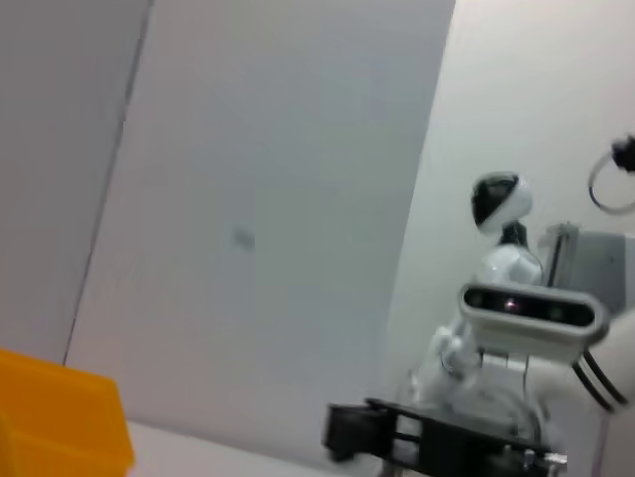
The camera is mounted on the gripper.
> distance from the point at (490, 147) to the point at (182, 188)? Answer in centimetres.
About 219.1 cm.
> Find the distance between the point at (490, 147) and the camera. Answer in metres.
About 2.777 m.
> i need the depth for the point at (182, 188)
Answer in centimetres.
About 82.7 cm.
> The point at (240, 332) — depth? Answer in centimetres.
About 80.6 cm.
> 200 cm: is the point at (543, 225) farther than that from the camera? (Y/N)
Y.
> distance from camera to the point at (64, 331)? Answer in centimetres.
About 81.4 cm.
